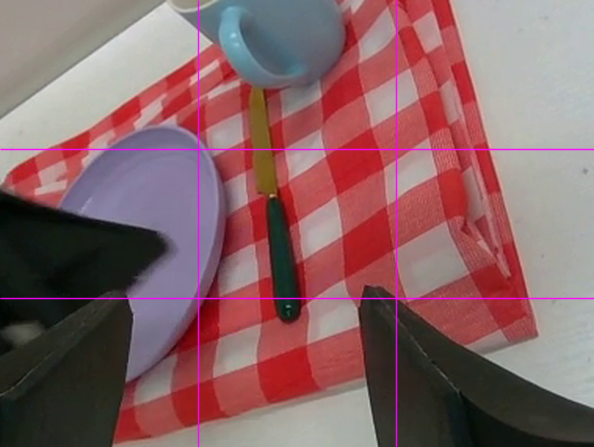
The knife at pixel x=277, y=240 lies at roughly 36 centimetres from the camera.
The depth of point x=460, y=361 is 10 centimetres.
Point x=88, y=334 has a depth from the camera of 11 centimetres.
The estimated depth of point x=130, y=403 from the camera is 38 centimetres.
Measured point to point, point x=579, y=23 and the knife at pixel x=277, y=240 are 20 centimetres apart.
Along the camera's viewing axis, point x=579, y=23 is 33 centimetres out.
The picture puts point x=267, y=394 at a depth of 33 centimetres.
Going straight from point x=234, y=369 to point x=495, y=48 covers 23 centimetres.
